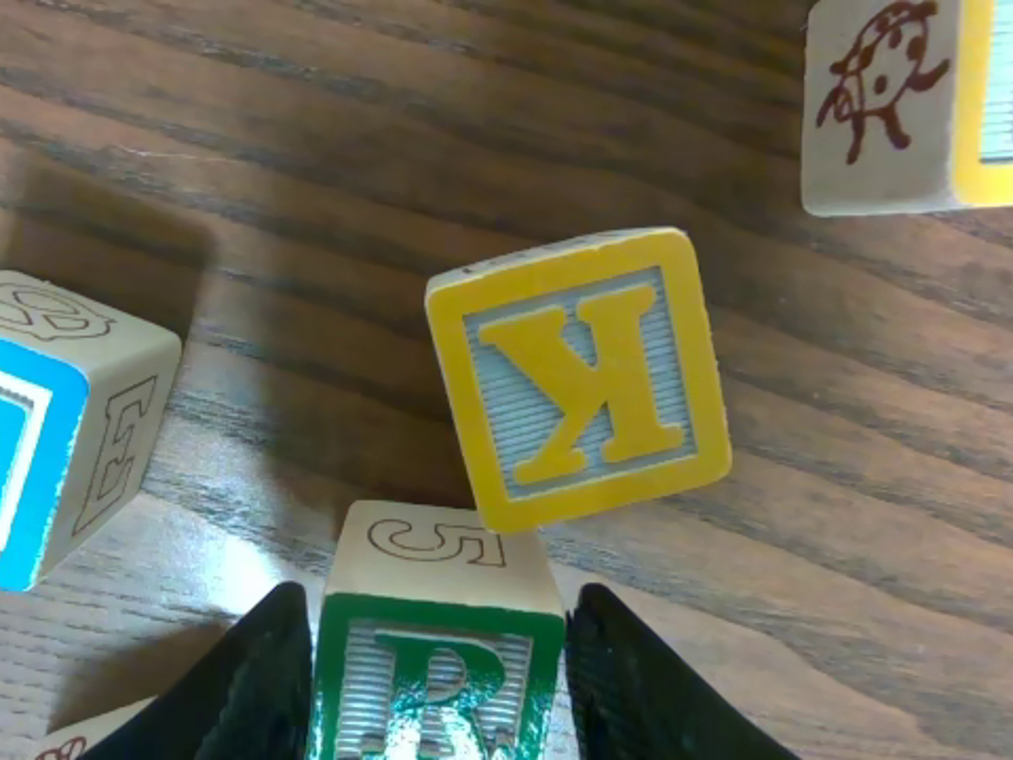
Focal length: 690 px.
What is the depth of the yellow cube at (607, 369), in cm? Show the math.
Real span ~ 2.9 cm
Endpoints: (453, 408), (709, 344)
Span in the image = sqrt((709 - 453)**2 + (408 - 344)**2) = 264 px
Depth = focal length * real span / span in the image = 690 * 2.9 / 264 = 7.6 cm
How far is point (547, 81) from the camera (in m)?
0.099
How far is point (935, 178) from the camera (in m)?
0.075
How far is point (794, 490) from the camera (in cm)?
11.2
